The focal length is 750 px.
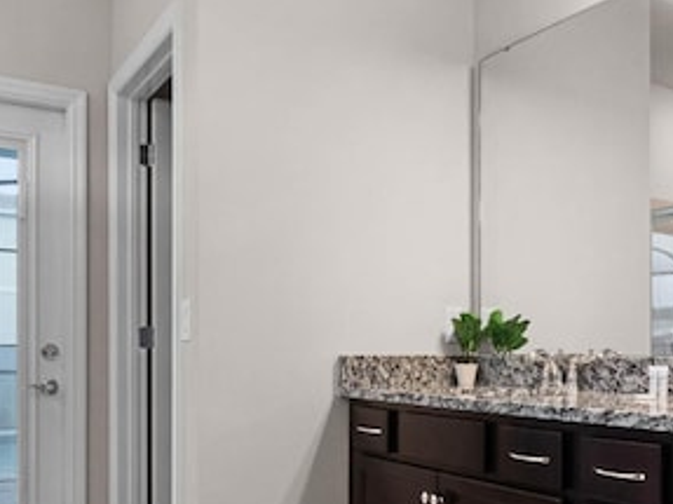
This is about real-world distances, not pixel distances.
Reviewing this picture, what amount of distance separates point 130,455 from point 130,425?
0.39 feet

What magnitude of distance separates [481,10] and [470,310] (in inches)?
42.3

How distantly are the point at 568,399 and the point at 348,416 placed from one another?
0.72 metres

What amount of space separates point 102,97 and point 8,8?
1.44ft

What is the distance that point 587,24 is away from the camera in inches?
95.7

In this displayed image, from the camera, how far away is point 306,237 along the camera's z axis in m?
2.36

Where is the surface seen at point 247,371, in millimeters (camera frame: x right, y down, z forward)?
(-263, 360, 2203)

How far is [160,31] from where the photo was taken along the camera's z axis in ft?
8.36

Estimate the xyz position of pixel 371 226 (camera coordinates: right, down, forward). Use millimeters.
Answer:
(117, -73, 2496)

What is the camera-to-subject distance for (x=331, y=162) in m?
2.44

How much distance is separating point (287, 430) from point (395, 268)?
0.66 m

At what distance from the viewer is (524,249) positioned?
2571 millimetres

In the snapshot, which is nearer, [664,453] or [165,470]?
[664,453]

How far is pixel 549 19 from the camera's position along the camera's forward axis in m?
2.56

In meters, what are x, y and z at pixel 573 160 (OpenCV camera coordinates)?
(0.77, -0.28, 2.49)

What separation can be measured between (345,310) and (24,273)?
4.39 feet

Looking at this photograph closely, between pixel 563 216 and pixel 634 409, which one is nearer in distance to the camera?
pixel 634 409

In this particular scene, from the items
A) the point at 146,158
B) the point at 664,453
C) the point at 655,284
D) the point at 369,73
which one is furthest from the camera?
the point at 146,158

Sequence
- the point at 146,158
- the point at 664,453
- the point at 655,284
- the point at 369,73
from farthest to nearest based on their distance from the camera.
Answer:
1. the point at 146,158
2. the point at 369,73
3. the point at 655,284
4. the point at 664,453

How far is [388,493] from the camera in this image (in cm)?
217

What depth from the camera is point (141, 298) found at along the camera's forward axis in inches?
118

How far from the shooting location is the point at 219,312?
2.18m

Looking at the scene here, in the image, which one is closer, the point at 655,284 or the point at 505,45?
the point at 655,284
